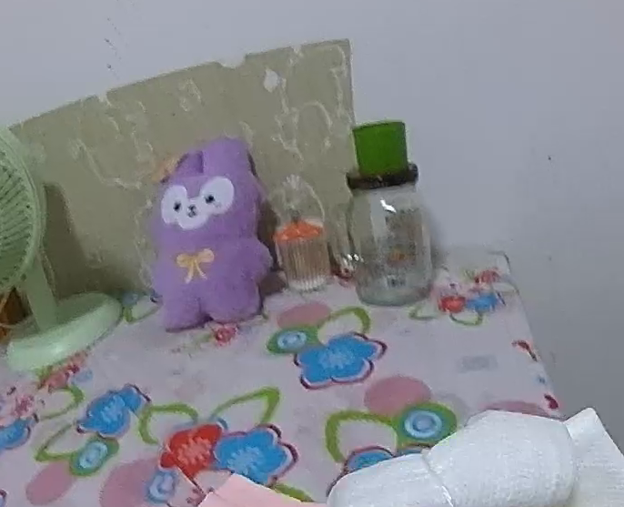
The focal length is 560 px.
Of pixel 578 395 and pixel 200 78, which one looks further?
pixel 578 395

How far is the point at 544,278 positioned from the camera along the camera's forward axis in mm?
701

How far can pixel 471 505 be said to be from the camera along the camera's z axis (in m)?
0.091

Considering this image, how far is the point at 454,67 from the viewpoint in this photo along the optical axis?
24.81 inches

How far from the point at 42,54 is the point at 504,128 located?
0.619 metres

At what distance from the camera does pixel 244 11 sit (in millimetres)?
644

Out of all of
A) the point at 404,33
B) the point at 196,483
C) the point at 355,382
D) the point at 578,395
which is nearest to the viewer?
the point at 196,483

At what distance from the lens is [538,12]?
588 mm

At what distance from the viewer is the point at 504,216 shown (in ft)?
2.238

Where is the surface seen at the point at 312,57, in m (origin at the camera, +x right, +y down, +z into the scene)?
(-0.007, -0.239, 0.654)

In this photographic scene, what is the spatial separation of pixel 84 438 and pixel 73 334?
8.70 inches

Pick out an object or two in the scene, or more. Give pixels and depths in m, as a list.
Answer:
- folded white tissue wad (467, 505): 0.091 m

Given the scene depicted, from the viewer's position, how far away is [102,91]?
0.700 m

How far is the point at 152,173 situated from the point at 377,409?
0.469 m

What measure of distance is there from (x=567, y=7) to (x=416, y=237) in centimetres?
34.2

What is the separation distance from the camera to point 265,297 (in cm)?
67.3

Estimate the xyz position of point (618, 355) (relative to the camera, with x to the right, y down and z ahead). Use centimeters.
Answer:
(44.2, 13.3, 71.9)
